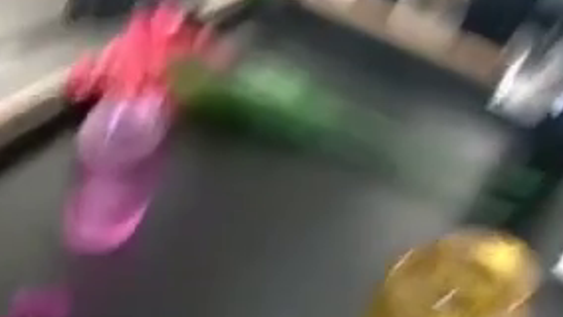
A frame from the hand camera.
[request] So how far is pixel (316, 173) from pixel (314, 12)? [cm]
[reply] Around 29.7 centimeters, point to point.
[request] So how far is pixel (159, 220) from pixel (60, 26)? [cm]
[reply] Around 219.7 centimeters, point to point.
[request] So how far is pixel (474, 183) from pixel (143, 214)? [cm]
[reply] Around 31.1 centimeters, point to point.
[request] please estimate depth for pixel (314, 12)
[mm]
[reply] It's roughly 764 millimeters from the lens.
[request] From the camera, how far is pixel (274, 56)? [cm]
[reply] Roughly 67.5 centimeters.
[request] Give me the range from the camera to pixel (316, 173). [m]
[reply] Around 0.523 meters.
